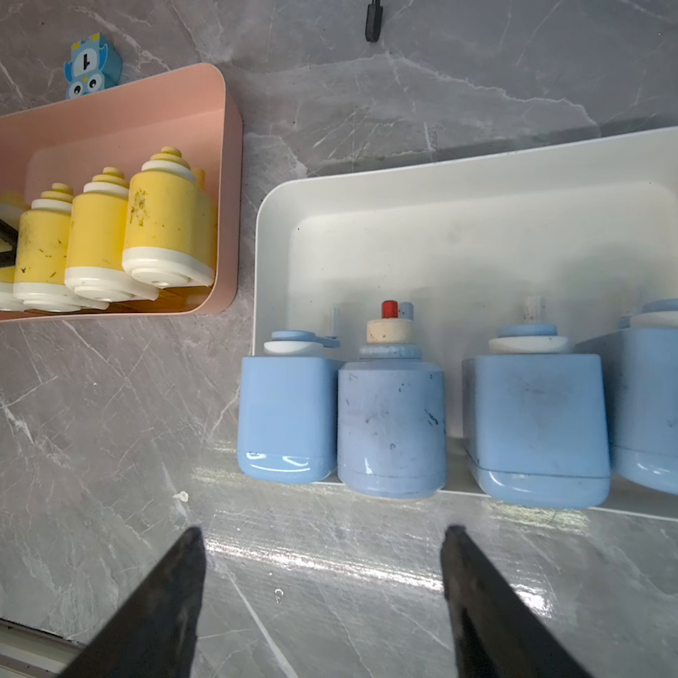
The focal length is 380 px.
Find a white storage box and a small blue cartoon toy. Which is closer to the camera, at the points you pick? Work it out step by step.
White storage box: at (593, 224), depth ≈ 24.1 cm
Small blue cartoon toy: at (92, 72), depth ≈ 36.5 cm
Compare the depths: 24.1 < 36.5
Answer: white storage box
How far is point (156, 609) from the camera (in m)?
0.07
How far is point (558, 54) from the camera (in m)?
0.26
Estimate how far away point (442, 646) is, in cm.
24.1
